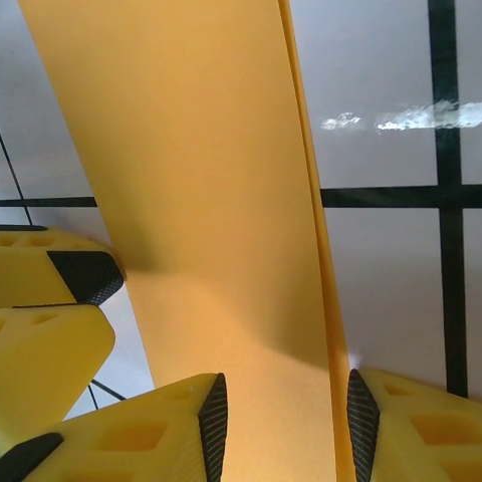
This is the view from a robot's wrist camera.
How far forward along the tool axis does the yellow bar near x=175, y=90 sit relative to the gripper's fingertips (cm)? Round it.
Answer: Still 4 centimetres.
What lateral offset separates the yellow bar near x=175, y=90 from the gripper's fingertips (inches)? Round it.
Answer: My estimate is 1 inch to the left.
